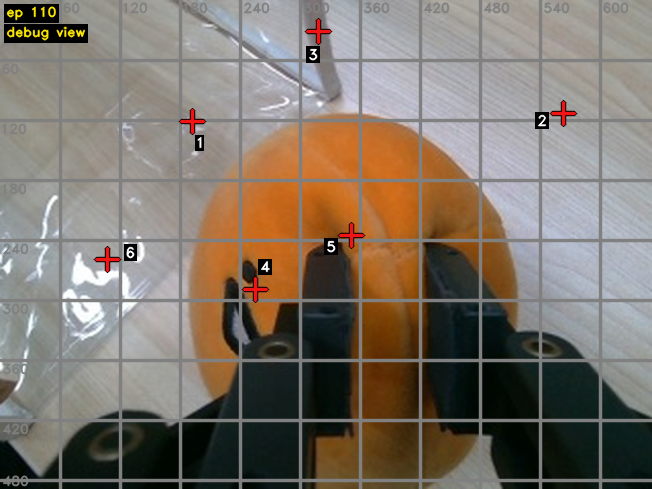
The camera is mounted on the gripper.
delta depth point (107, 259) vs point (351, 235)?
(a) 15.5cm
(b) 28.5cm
(a)

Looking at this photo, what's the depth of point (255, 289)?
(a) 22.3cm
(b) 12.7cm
(b)

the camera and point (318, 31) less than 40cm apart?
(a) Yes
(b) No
(a)

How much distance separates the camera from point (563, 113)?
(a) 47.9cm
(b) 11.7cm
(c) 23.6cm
(c)

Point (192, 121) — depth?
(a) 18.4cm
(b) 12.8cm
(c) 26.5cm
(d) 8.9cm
(c)

